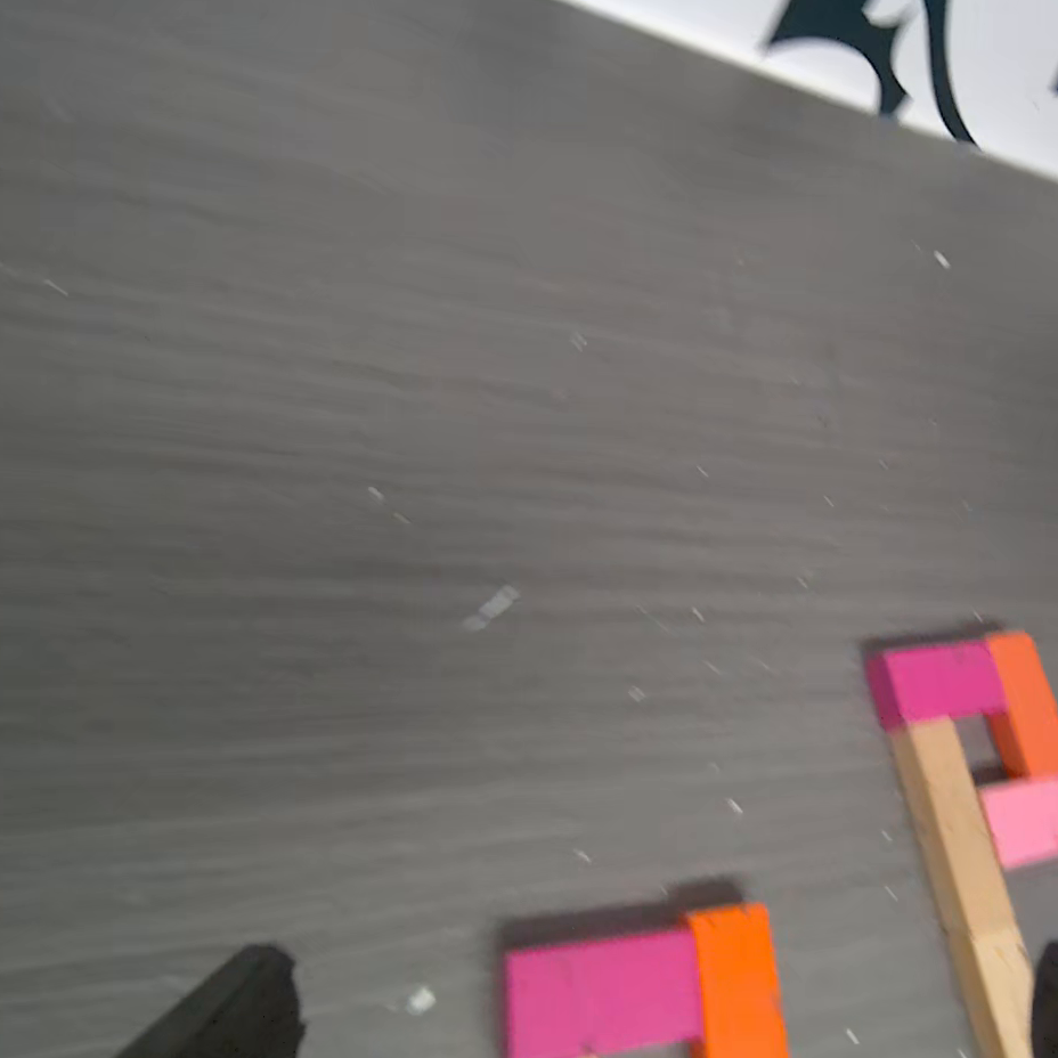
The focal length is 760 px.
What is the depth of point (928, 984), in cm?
29.0
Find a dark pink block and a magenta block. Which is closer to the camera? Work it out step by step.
Dark pink block: at (938, 680), depth ≈ 32.7 cm
Magenta block: at (596, 998), depth ≈ 22.8 cm
Compare the depths: 22.8 < 32.7
Closer to the camera: magenta block
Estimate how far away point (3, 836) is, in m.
0.201
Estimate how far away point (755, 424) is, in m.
0.361
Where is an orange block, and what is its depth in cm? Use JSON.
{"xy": [741, 1055], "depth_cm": 23.8}
